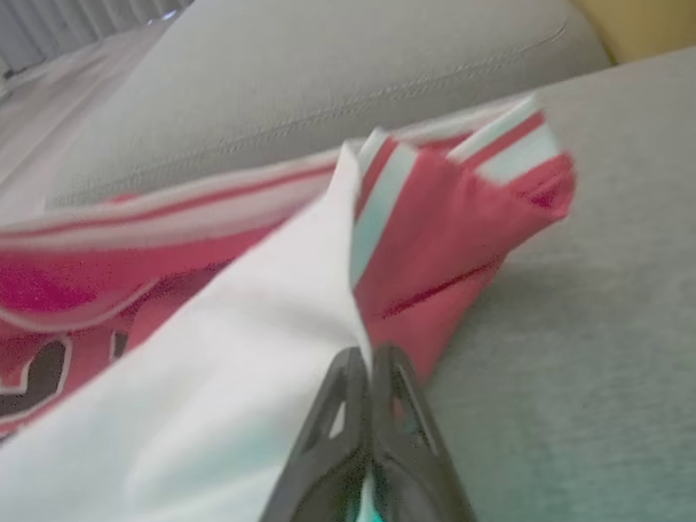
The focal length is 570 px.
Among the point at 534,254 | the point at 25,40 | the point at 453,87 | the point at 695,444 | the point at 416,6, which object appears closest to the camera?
the point at 695,444

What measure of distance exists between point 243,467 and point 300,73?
46.4cm

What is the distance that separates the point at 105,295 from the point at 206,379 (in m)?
0.082

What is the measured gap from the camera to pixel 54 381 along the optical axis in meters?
0.192

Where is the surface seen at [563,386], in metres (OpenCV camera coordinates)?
(0.054, 0.031, 0.138)

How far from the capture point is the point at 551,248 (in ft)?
0.588

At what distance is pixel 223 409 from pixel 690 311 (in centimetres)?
12.0

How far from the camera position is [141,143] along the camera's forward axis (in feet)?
1.795

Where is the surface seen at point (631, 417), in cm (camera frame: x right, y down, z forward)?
(6.6, 3.6, 12.6)

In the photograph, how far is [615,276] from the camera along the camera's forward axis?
0.162 metres

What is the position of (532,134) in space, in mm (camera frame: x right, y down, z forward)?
(47, -32, 147)

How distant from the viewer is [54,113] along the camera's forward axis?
246.5 centimetres

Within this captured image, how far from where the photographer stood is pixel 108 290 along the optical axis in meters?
0.189

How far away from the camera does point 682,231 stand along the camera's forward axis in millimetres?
167

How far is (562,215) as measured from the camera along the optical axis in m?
0.144

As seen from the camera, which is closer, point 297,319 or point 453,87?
point 297,319

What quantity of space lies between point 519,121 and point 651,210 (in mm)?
64

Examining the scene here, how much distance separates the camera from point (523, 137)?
0.148 meters

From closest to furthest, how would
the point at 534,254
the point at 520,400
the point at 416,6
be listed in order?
1. the point at 520,400
2. the point at 534,254
3. the point at 416,6

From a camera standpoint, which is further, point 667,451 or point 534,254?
point 534,254

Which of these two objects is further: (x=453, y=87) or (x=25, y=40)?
(x=25, y=40)

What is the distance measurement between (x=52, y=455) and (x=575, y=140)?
216 millimetres

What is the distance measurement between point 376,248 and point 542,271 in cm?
6.1
